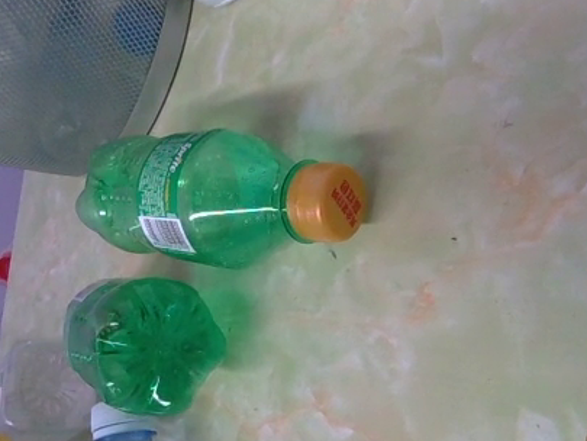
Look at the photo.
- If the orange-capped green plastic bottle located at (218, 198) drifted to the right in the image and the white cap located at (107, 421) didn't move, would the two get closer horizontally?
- no
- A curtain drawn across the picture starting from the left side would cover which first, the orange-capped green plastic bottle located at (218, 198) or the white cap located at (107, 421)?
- the white cap
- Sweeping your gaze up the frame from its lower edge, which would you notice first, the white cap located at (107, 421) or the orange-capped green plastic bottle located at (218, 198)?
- the white cap
